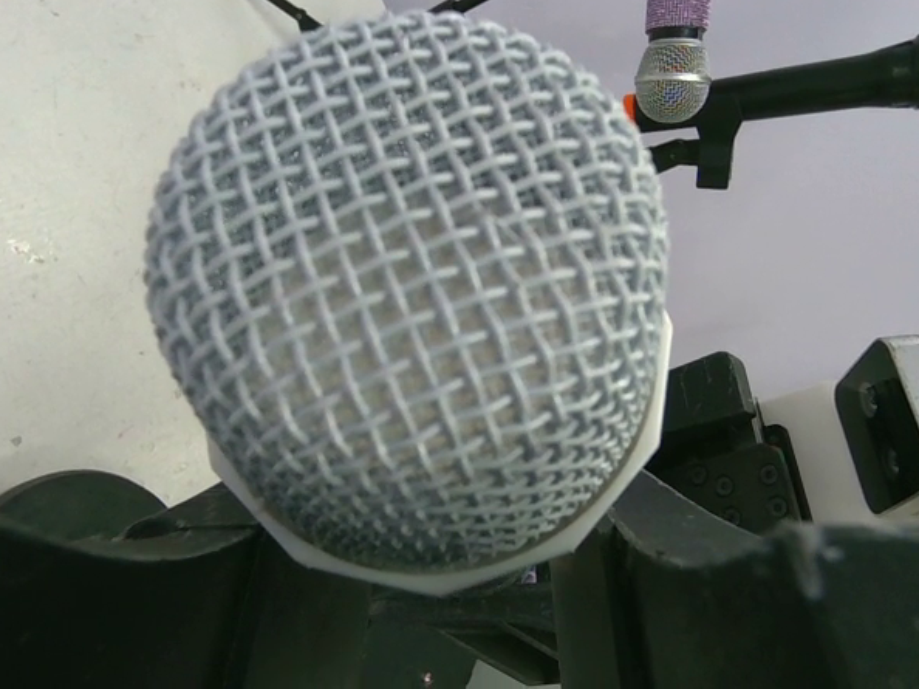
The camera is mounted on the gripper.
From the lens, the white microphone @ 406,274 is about sixty-six millimetres away.
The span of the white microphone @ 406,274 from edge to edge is fifty-five millimetres.
